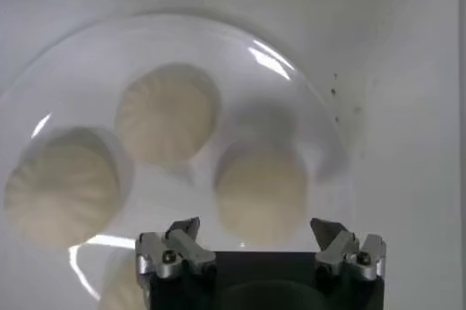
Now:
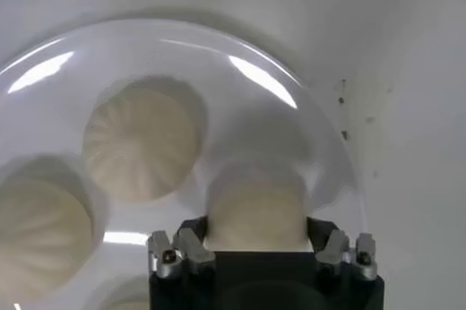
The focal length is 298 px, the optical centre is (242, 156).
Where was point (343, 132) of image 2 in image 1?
[336, 118]
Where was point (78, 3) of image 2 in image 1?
[112, 0]
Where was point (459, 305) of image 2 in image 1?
[434, 271]
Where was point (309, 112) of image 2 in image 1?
[307, 99]
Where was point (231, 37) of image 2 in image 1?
[242, 32]
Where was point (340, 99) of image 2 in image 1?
[333, 91]
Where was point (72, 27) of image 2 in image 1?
[105, 20]
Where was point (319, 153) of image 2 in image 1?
[314, 134]
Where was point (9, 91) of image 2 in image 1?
[54, 70]
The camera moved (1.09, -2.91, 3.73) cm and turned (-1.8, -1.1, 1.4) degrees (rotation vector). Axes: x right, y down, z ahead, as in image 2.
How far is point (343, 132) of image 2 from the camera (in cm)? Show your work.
In image 1: (336, 118)
Lens distortion: small
With the camera's turn undone = (336, 118) rotated by (1.8, 1.1, -1.4) degrees = (342, 106)
Shift in y = 106 - 132 = -26 px
Pixels from centre = 106 - 156 = -50 px
Depth = (focal length * move down - pixels from centre * move ahead) / shift = (298 * (-2.91) - (-50) * 3.73) / (-26) = (-867.18 - (-186.5)) / (-26) = -680.68 / (-26) = 26.2 cm
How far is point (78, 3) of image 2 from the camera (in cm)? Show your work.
In image 1: (112, 0)
Lens distortion: small
With the camera's turn undone = (112, 0) rotated by (1.8, 1.1, -1.4) degrees = (113, -8)
Shift in x = 113 - 78 = 35 px
Pixels from centre = 113 - 242 = -129 px
Depth = (focal length * move right - pixels from centre * move ahead) / shift = (298 * 1.09 - (-129) * 3.73) / 35 = (324.82 - (-481.17)) / 35 = 805.99 / 35 = 23.0 cm
